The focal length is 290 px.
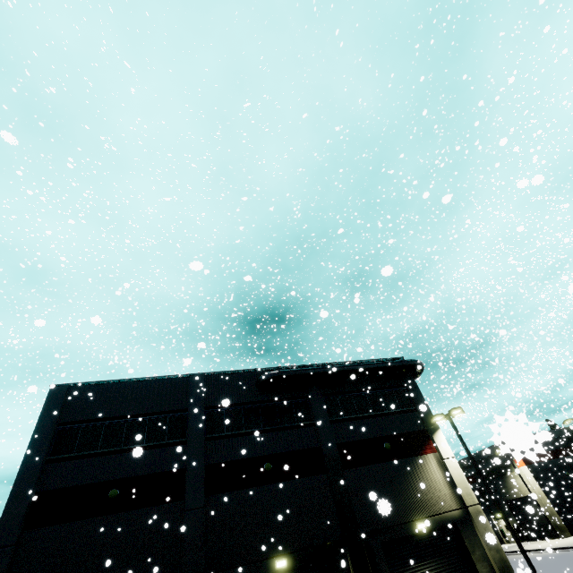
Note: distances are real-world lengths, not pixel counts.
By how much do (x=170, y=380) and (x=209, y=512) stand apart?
7854 mm

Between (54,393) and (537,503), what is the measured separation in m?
53.8

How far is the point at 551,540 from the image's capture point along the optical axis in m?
35.1

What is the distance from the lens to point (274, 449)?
17.4 meters

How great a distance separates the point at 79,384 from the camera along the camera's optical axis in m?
16.5

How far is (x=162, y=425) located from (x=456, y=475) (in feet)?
61.1

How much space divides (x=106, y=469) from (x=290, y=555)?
10.4 meters

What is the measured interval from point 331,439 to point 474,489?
44.8 metres

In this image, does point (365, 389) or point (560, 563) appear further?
point (560, 563)

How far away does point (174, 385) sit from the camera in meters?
19.0

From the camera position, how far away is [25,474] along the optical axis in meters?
14.3

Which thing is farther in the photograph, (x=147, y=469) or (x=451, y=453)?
(x=451, y=453)

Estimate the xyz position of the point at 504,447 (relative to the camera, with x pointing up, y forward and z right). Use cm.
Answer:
(-56, 100, 76)

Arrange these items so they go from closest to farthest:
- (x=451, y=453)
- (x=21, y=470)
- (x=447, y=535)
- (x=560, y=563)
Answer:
1. (x=21, y=470)
2. (x=447, y=535)
3. (x=451, y=453)
4. (x=560, y=563)

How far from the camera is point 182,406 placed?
18.2 m

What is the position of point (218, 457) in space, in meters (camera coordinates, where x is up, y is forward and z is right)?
(-9.92, 16.58, -3.91)

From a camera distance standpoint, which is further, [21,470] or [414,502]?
[414,502]

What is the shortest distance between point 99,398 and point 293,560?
13939 millimetres

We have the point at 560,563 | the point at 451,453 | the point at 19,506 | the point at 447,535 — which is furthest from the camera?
the point at 560,563

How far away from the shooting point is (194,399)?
724 inches

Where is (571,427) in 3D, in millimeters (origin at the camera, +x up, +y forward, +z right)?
(-7394, 15023, 14953)

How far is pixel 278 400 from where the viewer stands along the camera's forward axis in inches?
772

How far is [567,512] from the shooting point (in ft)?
119
